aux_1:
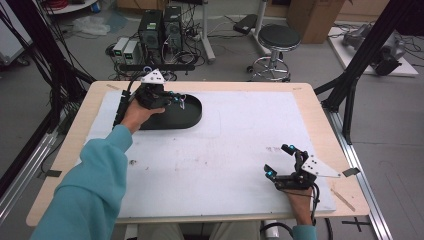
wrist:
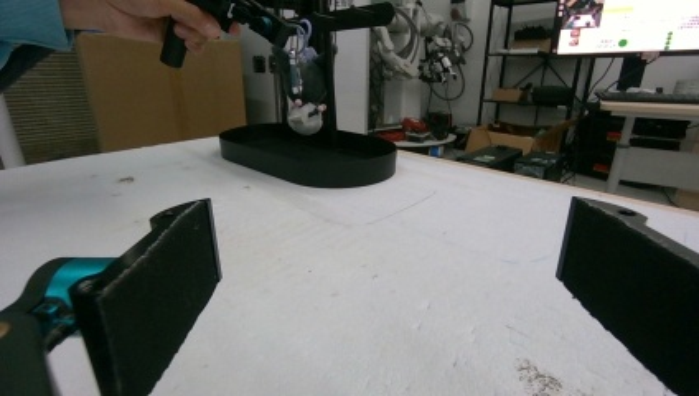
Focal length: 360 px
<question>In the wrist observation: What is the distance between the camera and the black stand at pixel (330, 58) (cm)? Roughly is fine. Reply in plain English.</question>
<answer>The depth is 51cm.</answer>
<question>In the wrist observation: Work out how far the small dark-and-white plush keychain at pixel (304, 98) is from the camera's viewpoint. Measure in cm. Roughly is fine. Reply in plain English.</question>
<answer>That's 51cm.</answer>
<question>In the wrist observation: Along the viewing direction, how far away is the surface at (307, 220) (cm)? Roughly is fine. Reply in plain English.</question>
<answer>Estimated at 32cm.</answer>
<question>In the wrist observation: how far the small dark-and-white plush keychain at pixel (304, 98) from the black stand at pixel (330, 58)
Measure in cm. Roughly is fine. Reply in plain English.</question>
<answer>Somewhere around 7cm.</answer>
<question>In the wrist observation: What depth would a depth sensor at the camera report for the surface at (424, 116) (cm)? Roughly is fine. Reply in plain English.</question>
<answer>348cm from the camera.</answer>
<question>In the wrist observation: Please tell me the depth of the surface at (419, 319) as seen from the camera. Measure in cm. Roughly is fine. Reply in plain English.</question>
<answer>Depth: 20cm.</answer>
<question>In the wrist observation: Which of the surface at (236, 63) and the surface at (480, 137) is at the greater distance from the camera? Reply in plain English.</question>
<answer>The surface at (480, 137), it's more distant.</answer>
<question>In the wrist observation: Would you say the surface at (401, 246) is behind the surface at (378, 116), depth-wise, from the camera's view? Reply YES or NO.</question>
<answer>NO.</answer>
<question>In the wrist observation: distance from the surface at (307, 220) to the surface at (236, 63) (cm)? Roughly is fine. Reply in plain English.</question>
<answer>Approximately 189cm.</answer>
